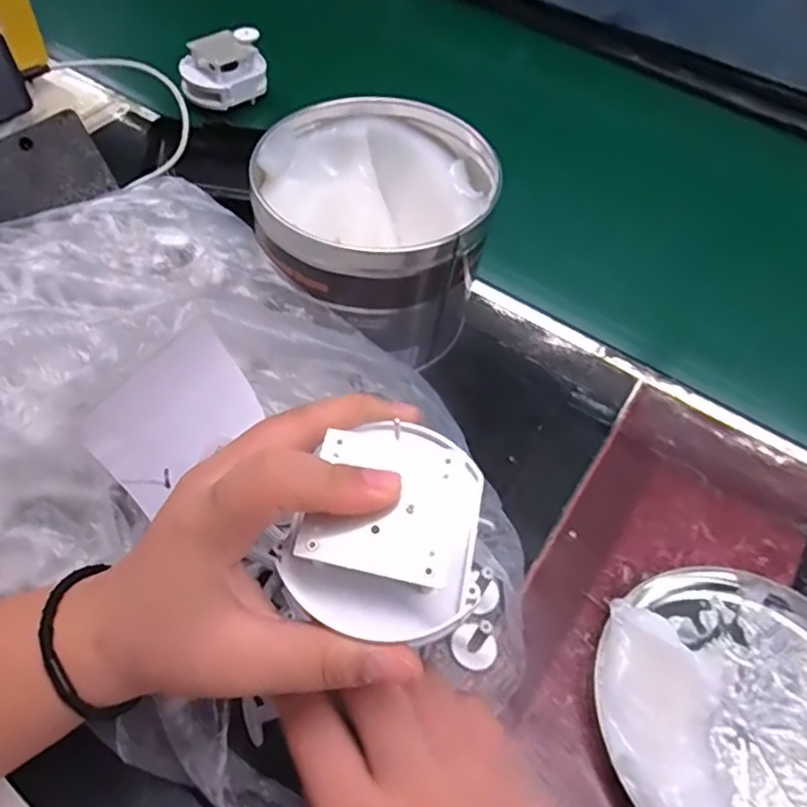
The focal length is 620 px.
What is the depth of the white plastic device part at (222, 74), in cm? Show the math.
Endpoints: (177, 69), (266, 69)
True span ≈ 7.5 cm
Span in pixels = 266 - 177 = 89 px
Distance from the camera = focal length · true span / span in pixels = 620 · 7.5 / 89 = 52.2 cm
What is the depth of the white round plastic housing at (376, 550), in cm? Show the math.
Endpoints: (380, 422), (380, 643)
True span ≈ 6.9 cm
Span in pixels = 643 - 422 = 221 px
Distance from the camera = focal length · true span / span in pixels = 620 · 6.9 / 221 = 19.4 cm
